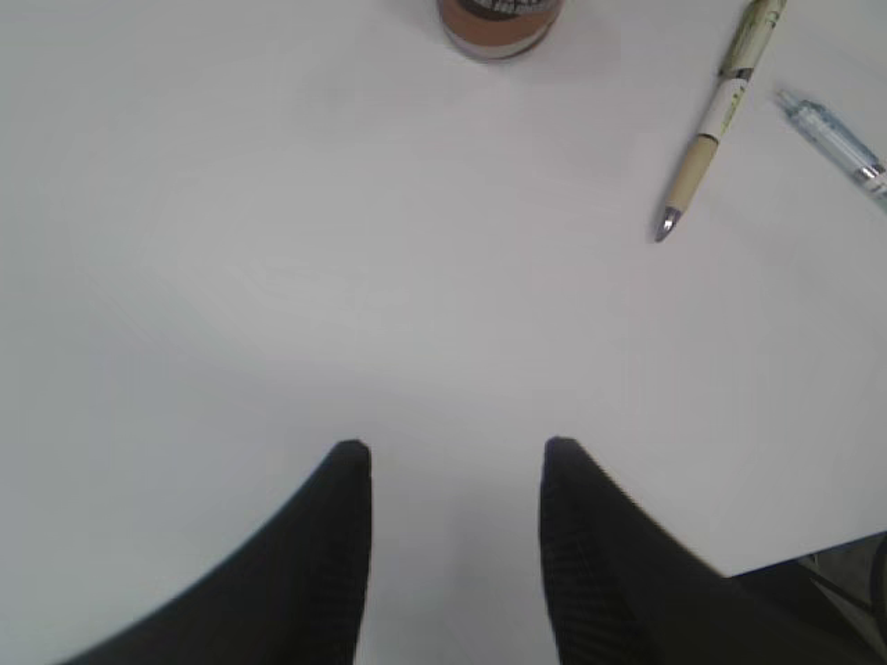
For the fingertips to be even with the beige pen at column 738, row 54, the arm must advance 0.256m.
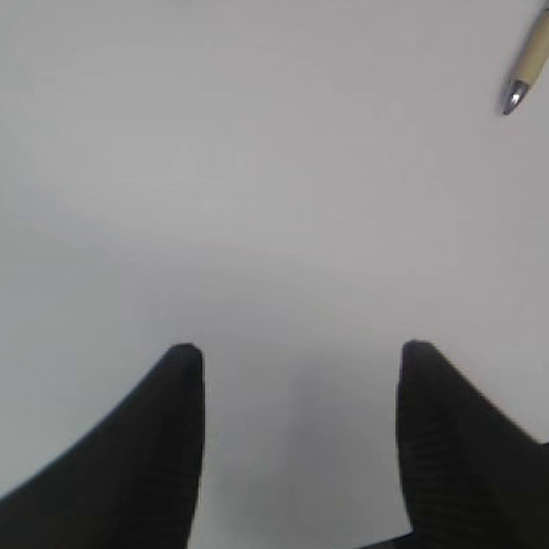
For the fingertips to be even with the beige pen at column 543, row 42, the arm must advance 0.218m.
